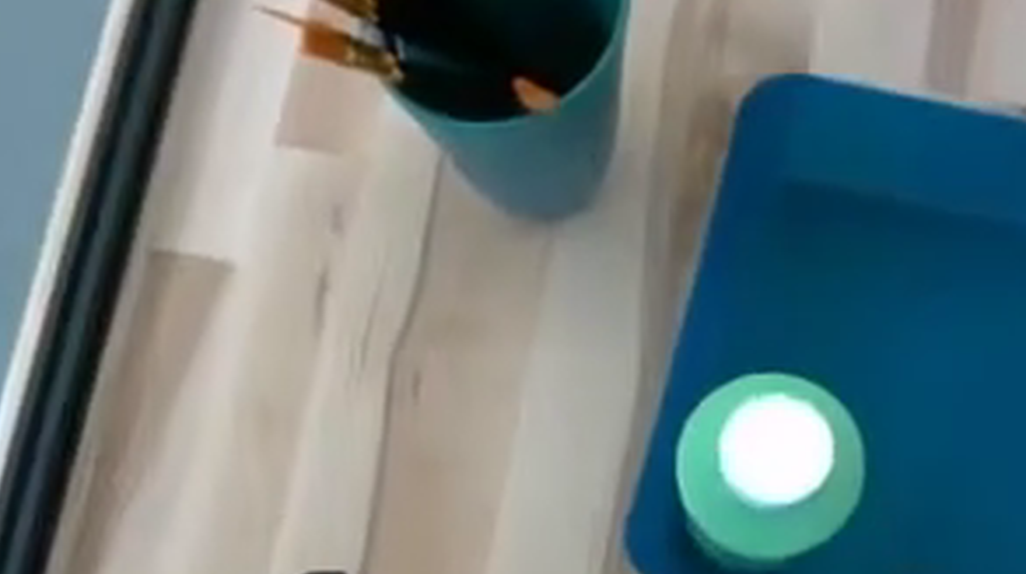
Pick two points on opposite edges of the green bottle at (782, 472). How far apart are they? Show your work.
Actual size ≈ 4.8 cm
Opposite edges: (677, 472), (863, 472)
Size in pixels = 863 − 677 = 186 px
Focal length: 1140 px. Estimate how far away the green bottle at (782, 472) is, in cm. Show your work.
Depth = focal length × actual size ÷ size in pixels = 1140 × 4.8 ÷ 186 = 29.4 cm
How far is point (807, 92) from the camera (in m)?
0.398
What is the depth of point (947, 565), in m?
0.421
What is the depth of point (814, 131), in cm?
42.2
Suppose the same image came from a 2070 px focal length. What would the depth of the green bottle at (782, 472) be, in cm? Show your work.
Depth = focal length × actual size ÷ size in pixels = 2070 × 4.8 ÷ 186 = 53.4 cm
